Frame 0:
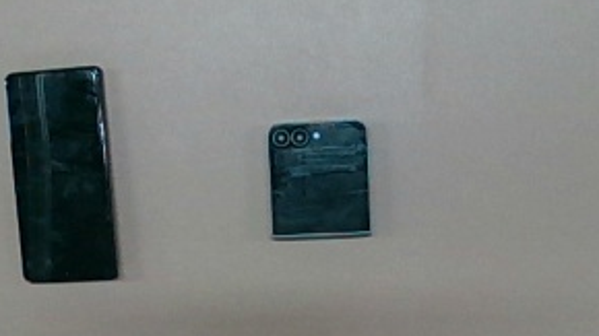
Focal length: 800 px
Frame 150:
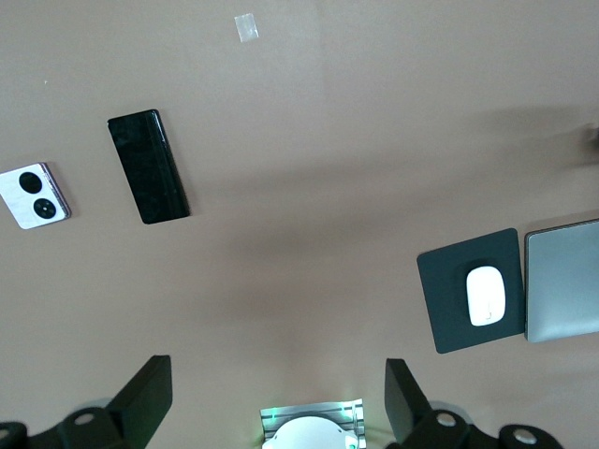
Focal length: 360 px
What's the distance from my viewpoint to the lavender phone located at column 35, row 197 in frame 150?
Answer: About 52.2 centimetres
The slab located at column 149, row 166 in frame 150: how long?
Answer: About 15.5 centimetres
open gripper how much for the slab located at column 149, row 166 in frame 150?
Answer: About 7.3 centimetres
